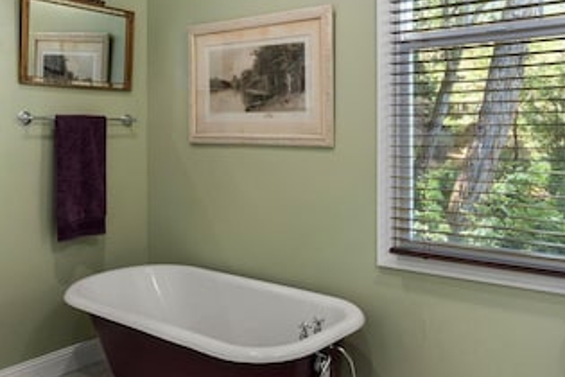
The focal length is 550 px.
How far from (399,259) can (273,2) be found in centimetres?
139

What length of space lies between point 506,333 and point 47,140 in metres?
2.40

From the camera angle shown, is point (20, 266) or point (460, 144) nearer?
point (460, 144)

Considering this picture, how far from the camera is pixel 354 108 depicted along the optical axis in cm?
243

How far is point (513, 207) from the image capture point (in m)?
2.04

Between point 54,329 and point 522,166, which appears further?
point 54,329

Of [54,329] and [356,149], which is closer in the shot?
[356,149]

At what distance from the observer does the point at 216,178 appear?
9.97ft

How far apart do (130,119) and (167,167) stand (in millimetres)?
354

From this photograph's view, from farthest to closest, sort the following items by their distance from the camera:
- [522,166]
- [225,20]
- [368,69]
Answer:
[225,20] > [368,69] > [522,166]

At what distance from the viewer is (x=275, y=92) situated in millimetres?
2710

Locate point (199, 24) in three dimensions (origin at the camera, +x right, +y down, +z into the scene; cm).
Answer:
(-45, -92, 303)

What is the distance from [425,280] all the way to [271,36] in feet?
4.50

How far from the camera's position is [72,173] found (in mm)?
2951

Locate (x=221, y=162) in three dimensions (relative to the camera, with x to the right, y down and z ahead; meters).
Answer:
(-0.32, -0.15, 3.01)

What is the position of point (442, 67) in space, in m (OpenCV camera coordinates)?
(0.65, -0.49, 2.17)

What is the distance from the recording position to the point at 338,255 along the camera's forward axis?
255cm

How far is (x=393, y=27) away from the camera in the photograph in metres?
2.28

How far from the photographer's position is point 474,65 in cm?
208

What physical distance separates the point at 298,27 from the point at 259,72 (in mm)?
324

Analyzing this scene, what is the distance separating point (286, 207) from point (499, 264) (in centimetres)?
107

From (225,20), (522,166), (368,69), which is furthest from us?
(225,20)

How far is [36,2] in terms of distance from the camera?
9.17ft
